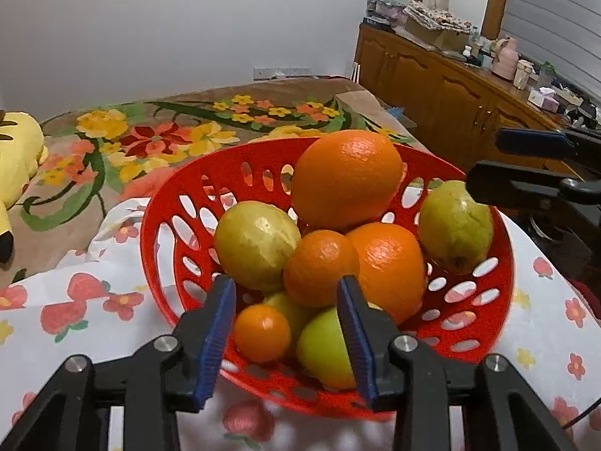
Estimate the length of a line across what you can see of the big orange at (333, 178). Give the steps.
True size ≈ 8.2 cm
Edges: (293, 173), (399, 188)
Apparent size = sqrt((399 - 293)^2 + (188 - 173)^2) = 107 px
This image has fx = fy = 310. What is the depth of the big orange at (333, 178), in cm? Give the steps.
Distance from the camera = focal length * true size / apparent size = 310 * 8.2 / 107 = 23.8 cm
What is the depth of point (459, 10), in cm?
152.6
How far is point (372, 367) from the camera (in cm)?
7.0
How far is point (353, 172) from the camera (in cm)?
21.7
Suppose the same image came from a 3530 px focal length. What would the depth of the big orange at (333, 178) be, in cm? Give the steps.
Distance from the camera = focal length * true size / apparent size = 3530 * 8.2 / 107 = 270.5 cm
